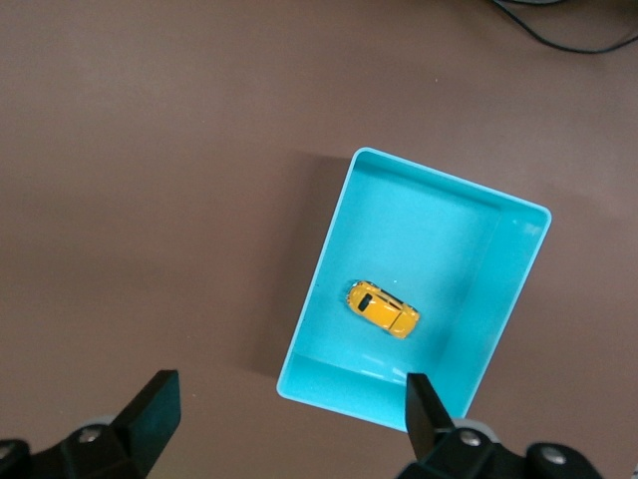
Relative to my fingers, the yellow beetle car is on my right.
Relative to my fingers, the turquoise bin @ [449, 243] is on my right.
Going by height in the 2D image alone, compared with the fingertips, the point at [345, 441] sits lower.
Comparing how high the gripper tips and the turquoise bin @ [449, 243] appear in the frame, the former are lower.
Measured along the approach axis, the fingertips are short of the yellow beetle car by 361 mm.
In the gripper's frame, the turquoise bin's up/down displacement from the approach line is 11 mm up.
